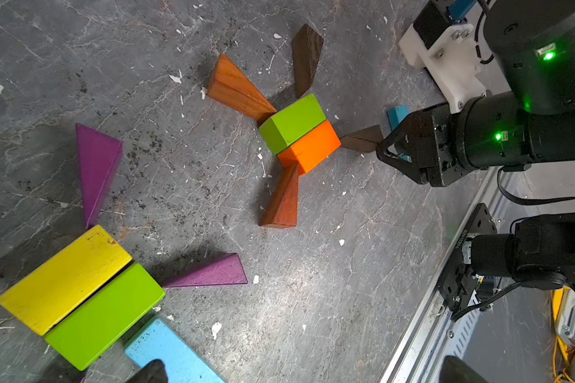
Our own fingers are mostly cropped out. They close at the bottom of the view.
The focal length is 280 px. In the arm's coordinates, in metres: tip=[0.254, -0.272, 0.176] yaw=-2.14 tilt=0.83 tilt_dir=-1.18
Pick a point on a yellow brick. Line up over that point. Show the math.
Yellow brick: at (63, 279)
Where the gripper would land: (200, 318)
Offset right in the image: about -0.087 m
Offset up in the image: about 0.031 m
Image right, in the arm's axes = (cos(yaw), sin(yaw)) = (cos(-2.14), sin(-2.14)) = (-0.539, -0.842)
Image up, in the arm's axes = (-sin(yaw), cos(yaw)) = (0.842, -0.539)
Move = offset right * image right + offset up * image up = -0.087 * (-0.539, -0.842) + 0.031 * (0.842, -0.539) = (0.073, 0.057) m
Goal = tip + move = (0.254, -0.272) + (0.073, 0.057) = (0.327, -0.215) m
Length of the move = sqrt(0.073^2 + 0.057^2) = 0.093 m
Lined up already (within 0.02 m)? 0.093 >= 0.02, so no
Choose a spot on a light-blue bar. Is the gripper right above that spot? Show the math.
Light-blue bar: at (183, 374)
Where the gripper would land: (200, 318)
Offset right in the image: about -0.013 m
Offset up in the image: about -0.036 m
Image right, in the arm's axes = (cos(yaw), sin(yaw)) = (cos(-2.14), sin(-2.14)) = (-0.539, -0.842)
Image up, in the arm's axes = (-sin(yaw), cos(yaw)) = (0.842, -0.539)
Move = offset right * image right + offset up * image up = -0.013 * (-0.539, -0.842) + (-0.036) * (0.842, -0.539) = (-0.023, 0.030) m
Goal = tip + move = (0.254, -0.272) + (-0.023, 0.030) = (0.231, -0.242) m
Length of the move = sqrt((-0.023)^2 + 0.030^2) = 0.038 m
Lined up (within 0.02 m)? 0.038 >= 0.02, so no
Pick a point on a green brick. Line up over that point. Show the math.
Green brick: at (103, 317)
Where the gripper would land: (200, 318)
Offset right in the image: about -0.065 m
Offset up in the image: about 0.009 m
Image right, in the arm's axes = (cos(yaw), sin(yaw)) = (cos(-2.14), sin(-2.14)) = (-0.539, -0.842)
Image up, in the arm's axes = (-sin(yaw), cos(yaw)) = (0.842, -0.539)
Move = offset right * image right + offset up * image up = -0.065 * (-0.539, -0.842) + 0.009 * (0.842, -0.539) = (0.043, 0.050) m
Goal = tip + move = (0.254, -0.272) + (0.043, 0.050) = (0.297, -0.222) m
Length of the move = sqrt(0.043^2 + 0.050^2) = 0.066 m
Lined up already (within 0.02 m)? 0.066 >= 0.02, so no
